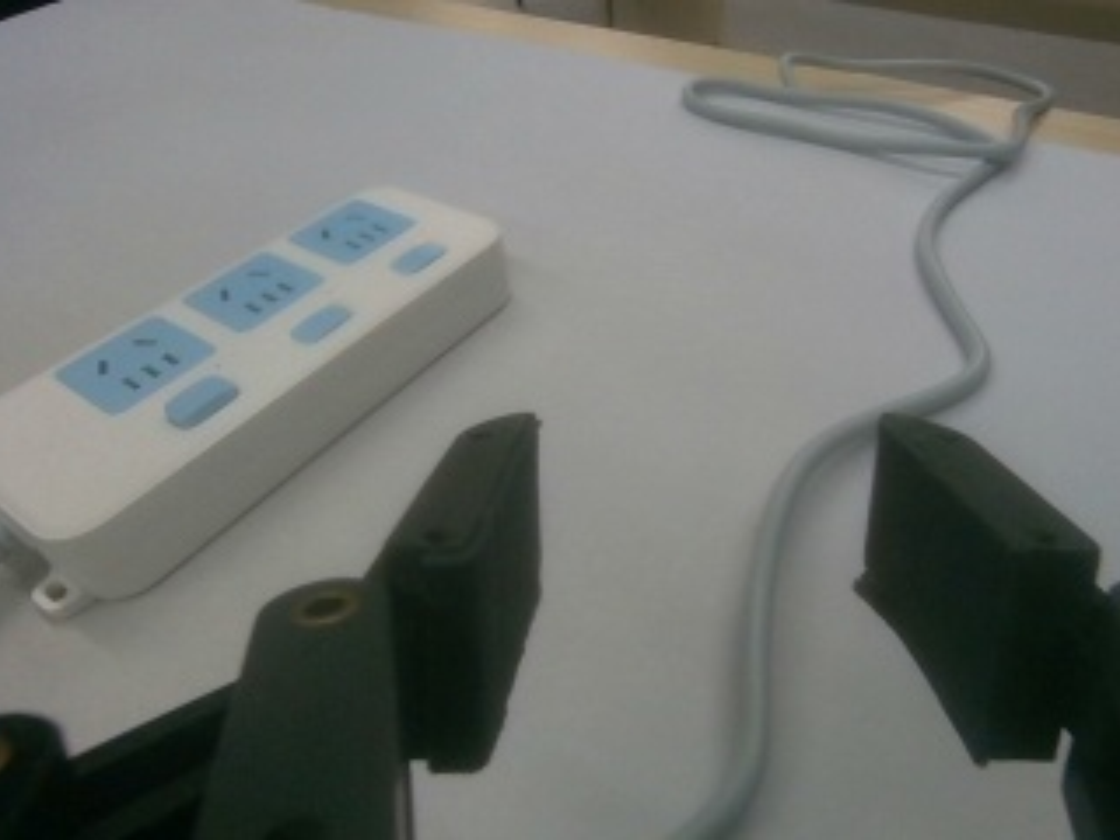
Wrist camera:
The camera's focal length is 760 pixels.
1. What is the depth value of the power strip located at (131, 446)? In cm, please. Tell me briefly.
20.0 cm.
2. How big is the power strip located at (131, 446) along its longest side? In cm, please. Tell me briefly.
Around 15.9 cm, longest side.
